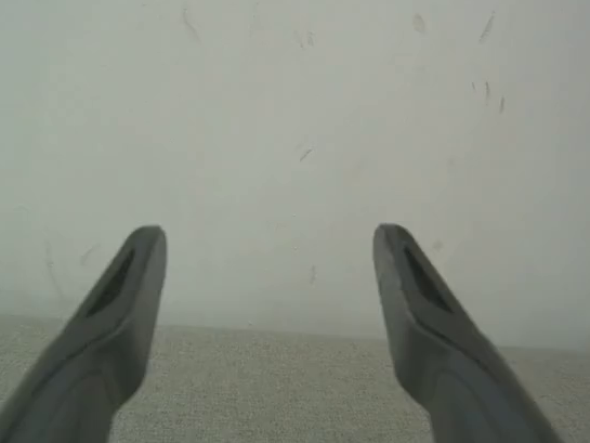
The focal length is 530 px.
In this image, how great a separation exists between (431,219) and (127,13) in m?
0.337

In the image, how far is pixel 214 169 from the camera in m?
0.485

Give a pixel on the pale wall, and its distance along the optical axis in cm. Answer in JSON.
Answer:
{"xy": [292, 4], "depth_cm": 42.6}

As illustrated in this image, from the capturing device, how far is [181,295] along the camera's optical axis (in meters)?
0.539

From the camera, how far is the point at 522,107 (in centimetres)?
48.4

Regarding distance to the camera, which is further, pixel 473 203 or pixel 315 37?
pixel 473 203

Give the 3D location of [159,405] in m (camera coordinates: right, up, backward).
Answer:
(-0.076, -0.102, -0.308)

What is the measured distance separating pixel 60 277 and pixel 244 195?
198 millimetres

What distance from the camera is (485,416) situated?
6.8cm

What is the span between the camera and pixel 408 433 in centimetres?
30.5

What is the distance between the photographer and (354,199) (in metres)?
0.510

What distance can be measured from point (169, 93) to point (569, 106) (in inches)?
14.48

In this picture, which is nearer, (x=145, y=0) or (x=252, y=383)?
(x=252, y=383)

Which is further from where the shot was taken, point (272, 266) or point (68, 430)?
point (272, 266)

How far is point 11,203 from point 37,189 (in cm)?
2.9

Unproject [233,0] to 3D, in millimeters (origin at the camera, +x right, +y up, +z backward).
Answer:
(-51, 181, -419)

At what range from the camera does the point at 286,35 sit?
436 mm

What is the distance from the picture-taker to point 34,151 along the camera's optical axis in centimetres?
46.3
